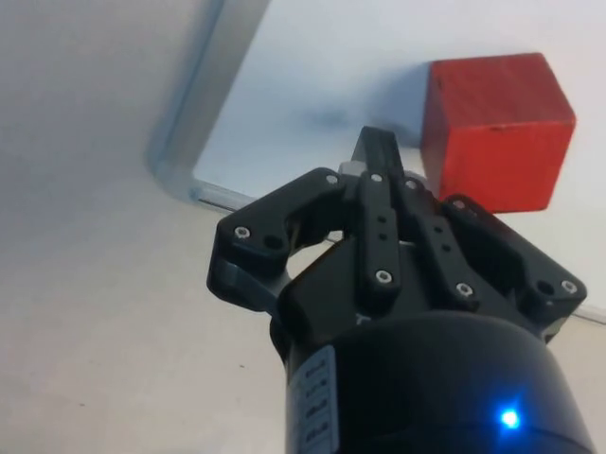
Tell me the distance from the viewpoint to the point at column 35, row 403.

~48 centimeters

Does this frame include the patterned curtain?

no

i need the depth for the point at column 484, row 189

~24 centimeters

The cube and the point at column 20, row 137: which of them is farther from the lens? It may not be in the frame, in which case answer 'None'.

the point at column 20, row 137

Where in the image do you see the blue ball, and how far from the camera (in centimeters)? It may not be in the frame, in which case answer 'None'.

None

